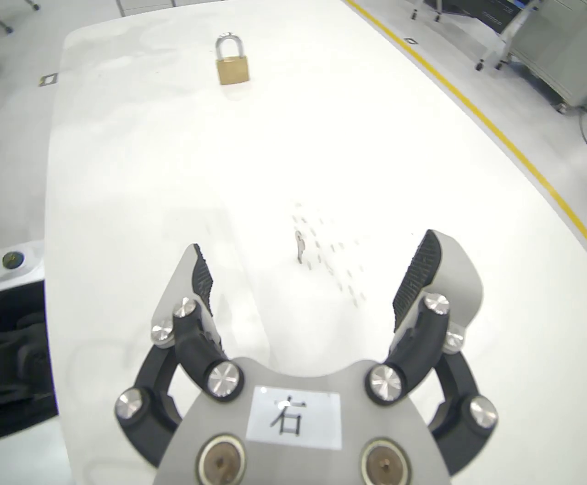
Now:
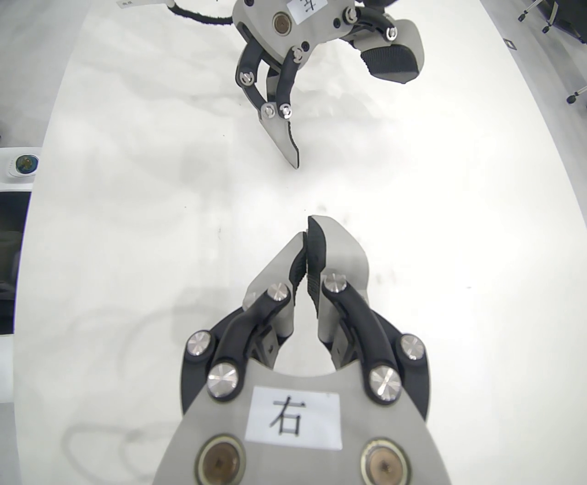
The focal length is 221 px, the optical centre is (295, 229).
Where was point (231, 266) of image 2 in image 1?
[225, 249]
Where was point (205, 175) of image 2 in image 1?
[186, 193]
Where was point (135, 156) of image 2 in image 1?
[127, 196]
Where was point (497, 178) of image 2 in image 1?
[406, 134]
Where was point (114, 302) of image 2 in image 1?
[138, 306]
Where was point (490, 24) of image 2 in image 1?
[370, 31]
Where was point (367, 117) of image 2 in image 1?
[295, 121]
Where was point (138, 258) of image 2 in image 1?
[150, 267]
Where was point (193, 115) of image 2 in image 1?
[165, 155]
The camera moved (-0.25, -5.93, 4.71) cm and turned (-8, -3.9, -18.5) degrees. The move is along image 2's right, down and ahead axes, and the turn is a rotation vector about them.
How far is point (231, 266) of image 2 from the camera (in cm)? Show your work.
Match in image 1: (225, 249)
Lens distortion: small
Corrected for the turn = (225, 249) rotated by (8, 3.9, 18.5) degrees = (243, 198)
Shift in y = 198 - 266 = -68 px
Pixels from centre = 198 - 229 = -31 px
Depth = (focal length × move down - pixels from centre × move ahead) / shift = (221 × (-5.93) - (-31) × 4.71) / (-68) = (-1310.53 - (-146.01)) / (-68) = -1164.52 / (-68) = 17.1 cm
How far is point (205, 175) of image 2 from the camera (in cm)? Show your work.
Match in image 1: (186, 193)
Lens distortion: small
Corrected for the turn = (186, 193) rotated by (8, 3.9, 18.5) degrees = (222, 131)
Shift in y = 131 - 175 = -44 px
Pixels from centre = 131 - 229 = -98 px
Depth = (focal length × move down - pixels from centre × move ahead) / shift = (221 × (-5.93) - (-98) × 4.71) / (-44) = (-1310.53 - (-461.58)) / (-44) = -848.95 / (-44) = 19.3 cm
